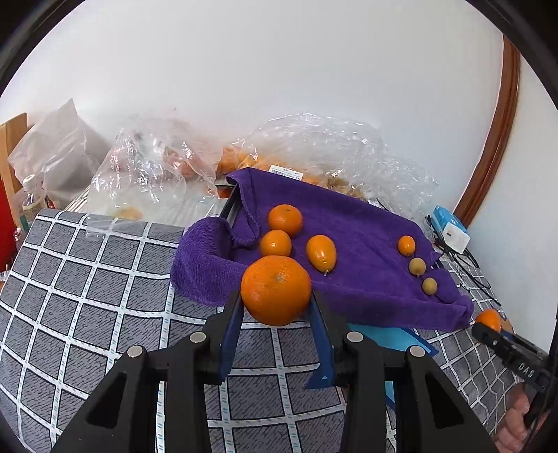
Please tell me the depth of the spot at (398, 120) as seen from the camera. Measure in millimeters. 380 mm
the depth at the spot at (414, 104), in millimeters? 350 mm
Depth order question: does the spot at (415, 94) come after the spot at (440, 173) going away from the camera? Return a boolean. False
